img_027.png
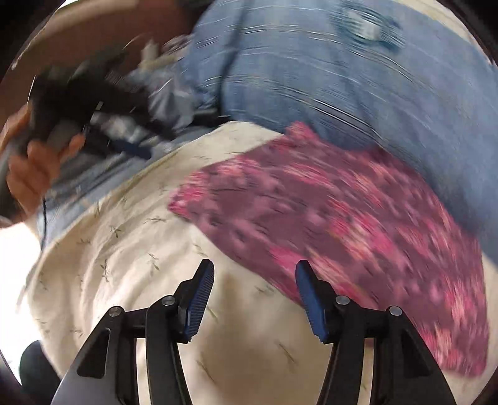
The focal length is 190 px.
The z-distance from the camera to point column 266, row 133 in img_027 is 14 inches.
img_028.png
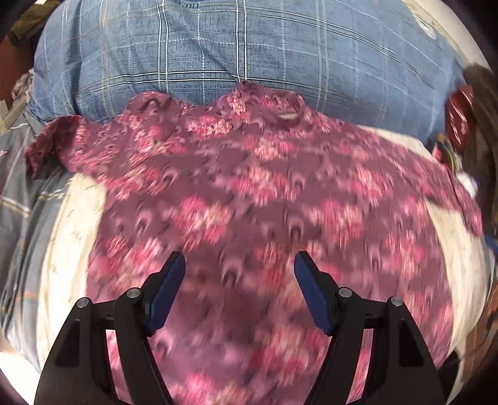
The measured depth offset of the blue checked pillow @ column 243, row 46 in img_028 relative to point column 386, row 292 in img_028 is 6 inches.
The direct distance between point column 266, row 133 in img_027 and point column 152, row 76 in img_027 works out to 15 inches.
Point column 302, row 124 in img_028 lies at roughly 12 inches from the camera.
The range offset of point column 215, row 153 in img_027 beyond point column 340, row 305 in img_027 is 9 inches.
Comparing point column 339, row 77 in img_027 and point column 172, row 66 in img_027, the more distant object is point column 172, row 66 in img_027.
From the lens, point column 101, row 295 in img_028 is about 5 inches away.
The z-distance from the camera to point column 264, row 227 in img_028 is 7 inches.
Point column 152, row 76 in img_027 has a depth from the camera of 15 inches.
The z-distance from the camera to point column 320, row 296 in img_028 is 3 inches.
